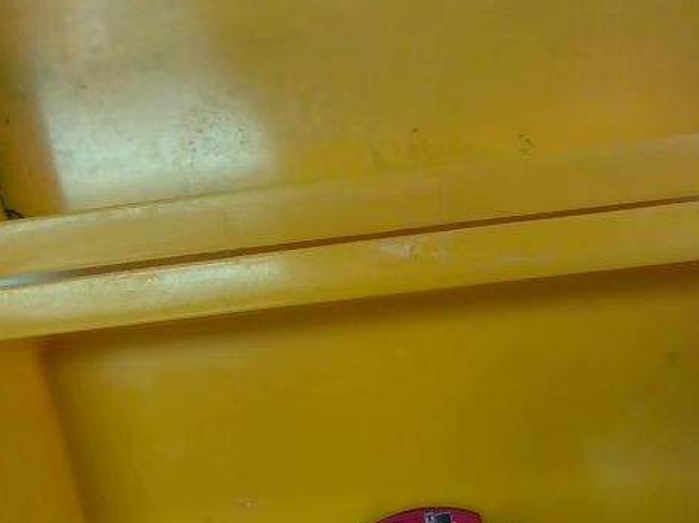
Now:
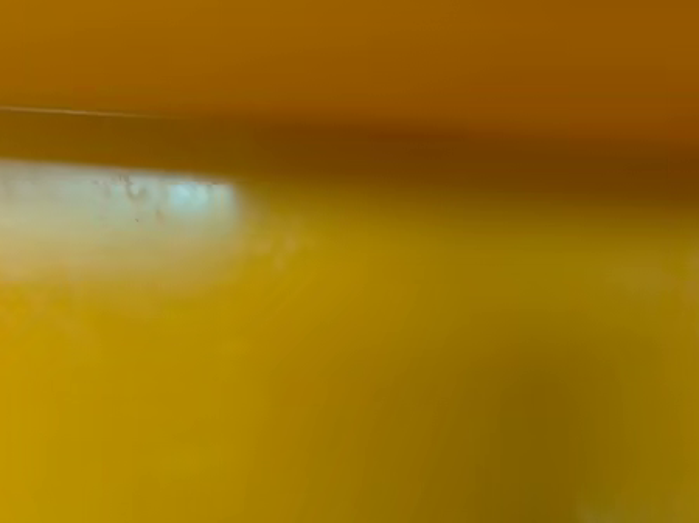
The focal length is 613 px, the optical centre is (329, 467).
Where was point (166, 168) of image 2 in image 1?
[276, 327]
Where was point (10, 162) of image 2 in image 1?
[225, 334]
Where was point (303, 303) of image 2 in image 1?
[328, 364]
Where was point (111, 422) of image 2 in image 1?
[266, 416]
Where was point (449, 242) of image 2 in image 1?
[376, 336]
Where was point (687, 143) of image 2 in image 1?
[453, 289]
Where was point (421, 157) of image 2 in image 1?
[361, 310]
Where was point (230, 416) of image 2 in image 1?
[308, 408]
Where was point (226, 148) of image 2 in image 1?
[295, 318]
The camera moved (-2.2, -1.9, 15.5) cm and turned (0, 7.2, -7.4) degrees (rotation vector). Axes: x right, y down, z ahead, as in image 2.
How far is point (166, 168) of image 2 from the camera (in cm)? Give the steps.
In image 1: (276, 327)
Lens distortion: small
Without the rotation = (276, 327) rotated by (0, -7.2, 7.4) degrees = (216, 314)
Parallax in y = 314 − 168 = 146 px
Pixels from centre = 314 − 467 = -153 px
Depth = (focal length × move down − pixels from centre × move ahead) ÷ parallax = (613 × (-1.9) − (-153) × 15.5) ÷ 146 = (-1164.7 − (-2371.5)) ÷ 146 = 1206.8 ÷ 146 = 8.3 cm
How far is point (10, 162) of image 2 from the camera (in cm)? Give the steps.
In image 1: (225, 334)
Lens distortion: small
Without the rotation = (225, 334) rotated by (0, -7.2, 7.4) degrees = (163, 313)
Parallax in x = 163 − 10 = 153 px
Pixels from centre = 163 − 329 = -166 px
Depth = (focal length × move right − pixels from centre × move ahead) ÷ parallax = (613 × (-2.2) − (-166) × 15.5) ÷ 153 = (-1348.6 − (-2573)) ÷ 153 = 1224.4 ÷ 153 = 8.0 cm
